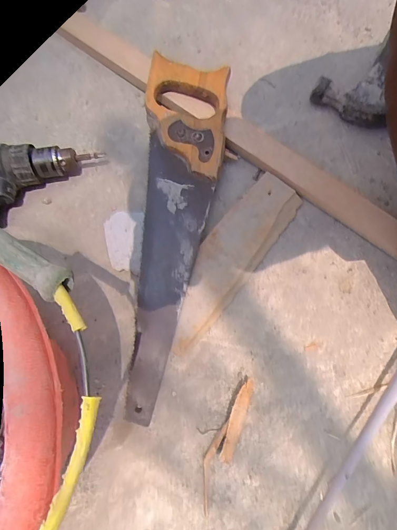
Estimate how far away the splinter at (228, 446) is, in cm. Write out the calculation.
Edge pixels: (249, 378), (205, 515)
Actual span: about 13.5 cm
Apparent span = sqrt((249 - 205)^2 + (515 - 378)^2) = 144 px
Focal length: about 320 px
Depth = focal length * actual span / apparent span = 320 * 13.5 / 144 = 30.0 cm
